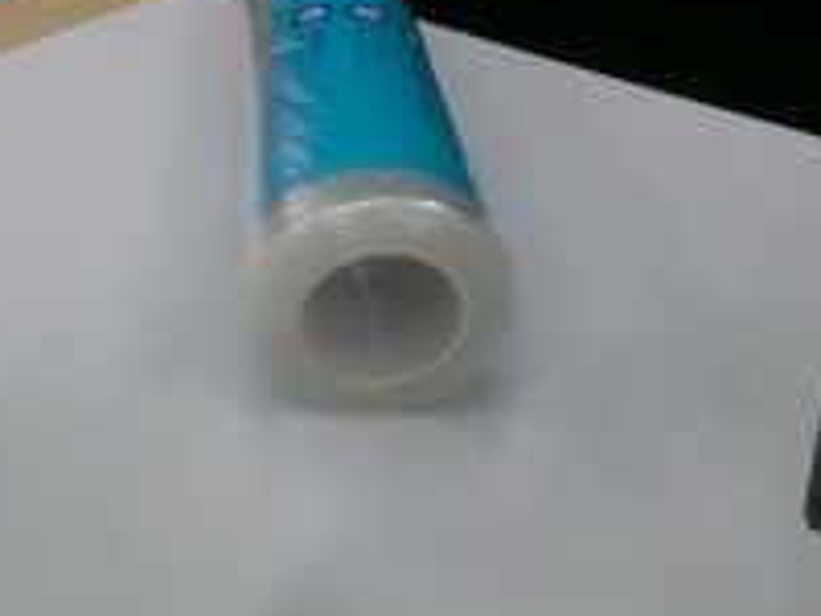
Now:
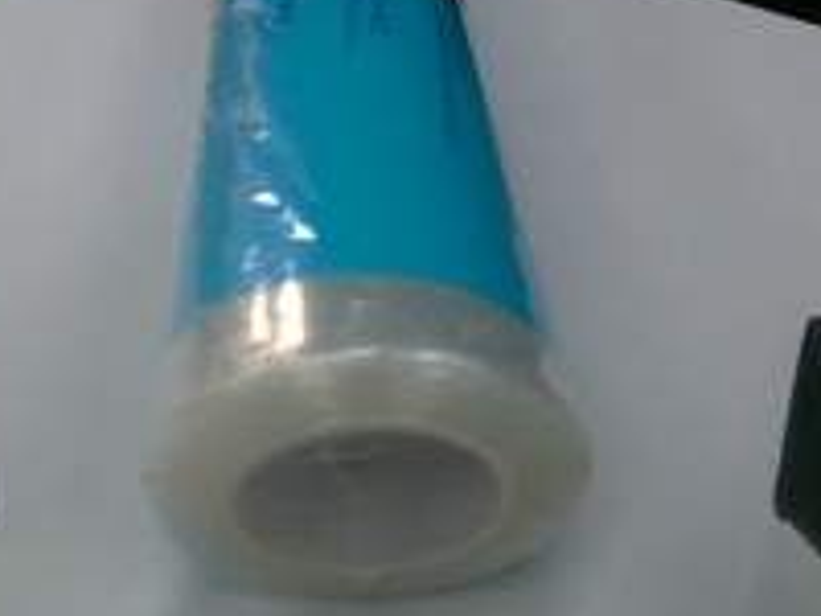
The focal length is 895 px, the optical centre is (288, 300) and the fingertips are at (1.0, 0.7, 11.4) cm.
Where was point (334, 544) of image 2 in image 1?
[359, 358]
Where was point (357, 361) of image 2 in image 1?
[376, 207]
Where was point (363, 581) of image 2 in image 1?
[376, 391]
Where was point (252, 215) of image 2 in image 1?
[305, 147]
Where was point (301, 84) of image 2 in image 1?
[331, 82]
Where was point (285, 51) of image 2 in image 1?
[318, 66]
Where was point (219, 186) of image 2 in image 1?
[277, 140]
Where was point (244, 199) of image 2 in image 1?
[298, 140]
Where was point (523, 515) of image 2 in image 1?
[477, 331]
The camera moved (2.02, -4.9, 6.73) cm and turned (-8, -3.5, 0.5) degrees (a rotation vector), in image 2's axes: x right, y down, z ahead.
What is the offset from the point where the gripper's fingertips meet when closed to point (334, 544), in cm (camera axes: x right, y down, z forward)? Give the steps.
In image 1: (359, 358)
Lens distortion: small
Without the rotation = (359, 358) rotated by (8, 3.5, -0.5) degrees = (414, 232)
Shift in y = 232 - 544 = -312 px
Pixels from centre = 232 - 300 = -68 px
Depth = (focal length * move down - pixels from centre * move ahead) / shift = (895 * (-4.9) - (-68) * 6.73) / (-312) = (-4385.5 - (-457.64)) / (-312) = -3927.86 / (-312) = 12.6 cm
Right of the camera = (x - centre x) * depth / focal length = (334 - 288) * 12.6 / 895 = 0.6 cm
Down from the camera = (y - centre y) * depth / focal length = (544 - 300) * 12.6 / 895 = 3.4 cm
Offset = (right, down, depth) - fingertips = (0.6, 3.4, 12.6) - (1.0, 0.7, 11.4) = (-0.4, 2.7, 1.2) cm
Is that point where the fingertips would close? no
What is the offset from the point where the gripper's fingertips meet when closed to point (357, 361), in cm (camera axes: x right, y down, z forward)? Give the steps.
In image 1: (376, 207)
Lens distortion: small
Without the rotation = (376, 207) rotated by (8, 3.5, -0.5) degrees = (433, 76)
Shift in y = 76 - 361 = -285 px
Pixels from centre = 76 - 300 = -224 px
Depth = (focal length * move down - pixels from centre * move ahead) / shift = (895 * (-4.9) - (-224) * 6.73) / (-285) = (-4385.5 - (-1507.52)) / (-285) = -2877.98 / (-285) = 10.1 cm
Right of the camera = (x - centre x) * depth / focal length = (357 - 288) * 10.1 / 895 = 0.8 cm
Down from the camera = (y - centre y) * depth / focal length = (361 - 300) * 10.1 / 895 = 0.7 cm
Offset = (right, down, depth) - fingertips = (0.8, 0.7, 10.1) - (1.0, 0.7, 11.4) = (-0.2, 0.0, -1.3) cm
Is that point where the fingertips would close? yes
